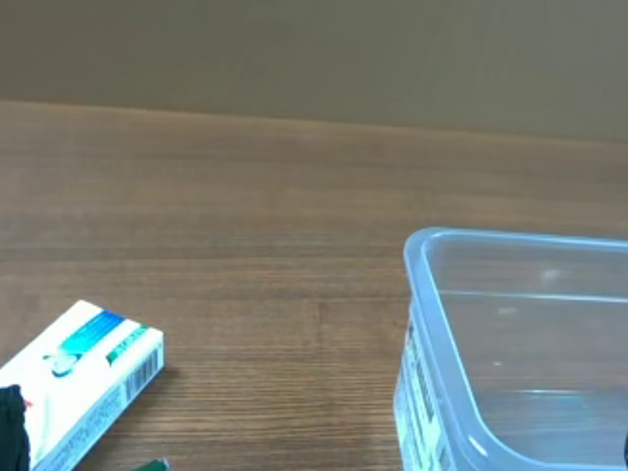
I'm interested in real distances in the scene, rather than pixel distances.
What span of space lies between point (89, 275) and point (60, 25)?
10.39 inches

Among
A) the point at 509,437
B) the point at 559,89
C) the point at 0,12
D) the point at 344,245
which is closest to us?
the point at 509,437

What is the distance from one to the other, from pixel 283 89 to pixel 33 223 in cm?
25.8

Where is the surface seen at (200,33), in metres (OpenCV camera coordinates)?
(-0.101, -0.180, 0.551)

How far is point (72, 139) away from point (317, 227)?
0.237 metres

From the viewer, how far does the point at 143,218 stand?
1.489ft

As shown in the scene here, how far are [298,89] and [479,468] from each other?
45.1cm

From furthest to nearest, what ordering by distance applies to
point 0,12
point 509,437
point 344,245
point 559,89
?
point 559,89
point 0,12
point 344,245
point 509,437

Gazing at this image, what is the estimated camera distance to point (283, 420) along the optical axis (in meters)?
0.322

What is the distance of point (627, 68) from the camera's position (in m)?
0.591

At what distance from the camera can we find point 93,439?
0.291m

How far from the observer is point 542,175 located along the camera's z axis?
1.854ft

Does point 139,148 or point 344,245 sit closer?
point 344,245

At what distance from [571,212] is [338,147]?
0.692 ft

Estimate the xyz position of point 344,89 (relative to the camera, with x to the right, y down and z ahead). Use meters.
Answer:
(0.030, -0.140, 0.590)

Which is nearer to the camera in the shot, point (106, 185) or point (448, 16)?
point (106, 185)

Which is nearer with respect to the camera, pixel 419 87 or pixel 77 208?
pixel 77 208

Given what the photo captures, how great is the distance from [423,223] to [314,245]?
0.094 metres

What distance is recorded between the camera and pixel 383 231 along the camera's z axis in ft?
1.535

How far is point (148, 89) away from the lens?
579 millimetres

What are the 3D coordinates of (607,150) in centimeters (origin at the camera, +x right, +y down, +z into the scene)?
(30.0, -8.6, 62.2)

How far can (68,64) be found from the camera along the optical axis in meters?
0.561

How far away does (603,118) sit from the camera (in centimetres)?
62.3
